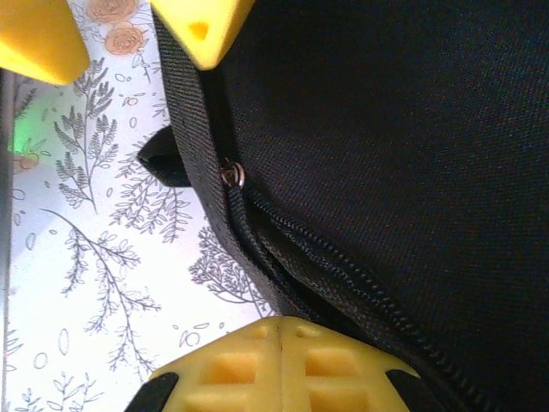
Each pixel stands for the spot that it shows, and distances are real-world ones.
The spot at pixel (14, 212) lies at a distance from the spot at pixel (67, 110) of about 7.0 centimeters.
The depth of the spot at pixel (65, 229) is 17.2 centimeters.
From where the picture was taken, the spot at pixel (184, 235) is about 17.0 centimeters away.
The picture puts the spot at pixel (14, 212) at a depth of 17.6 centimeters.
